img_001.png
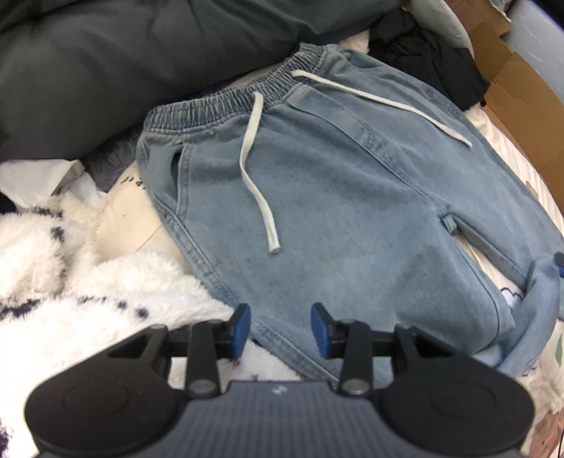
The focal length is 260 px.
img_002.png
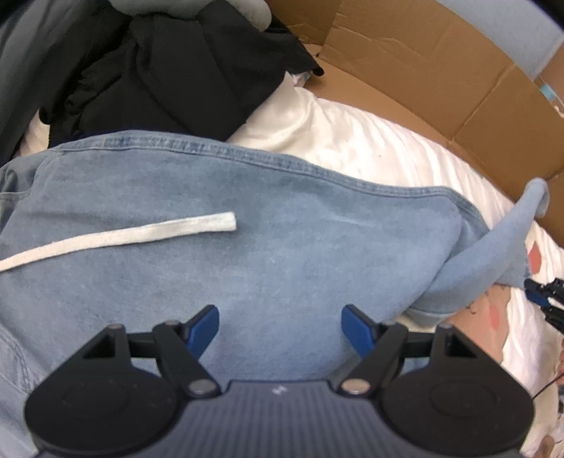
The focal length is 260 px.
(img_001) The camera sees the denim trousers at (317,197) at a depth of 11 inches.
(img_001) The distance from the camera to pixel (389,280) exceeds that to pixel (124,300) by 4 inches.
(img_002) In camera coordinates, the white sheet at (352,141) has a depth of 11 inches.
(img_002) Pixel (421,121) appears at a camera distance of 15 inches.
